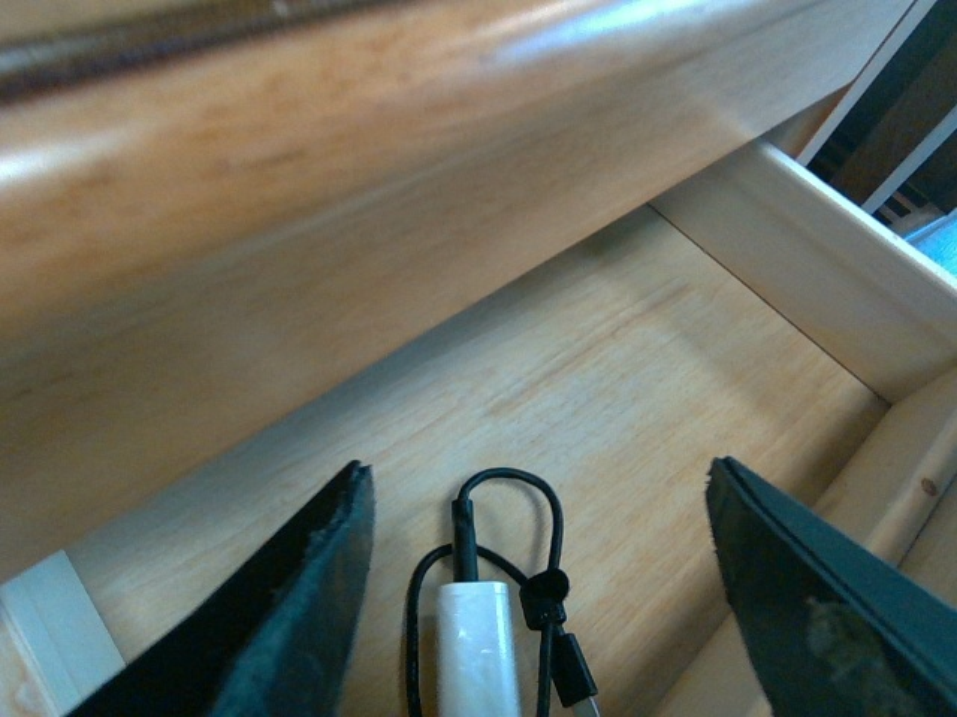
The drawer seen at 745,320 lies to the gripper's right.
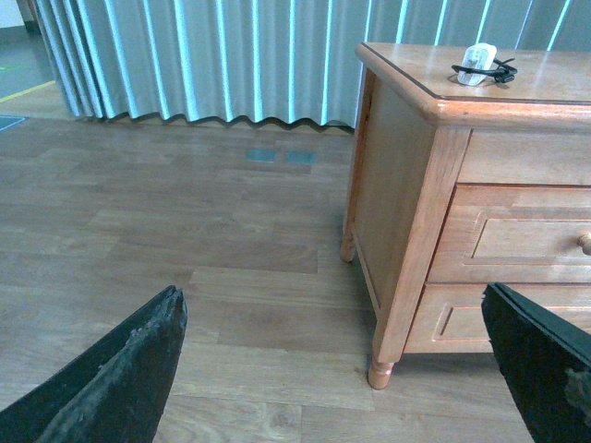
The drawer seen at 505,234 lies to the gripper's right.
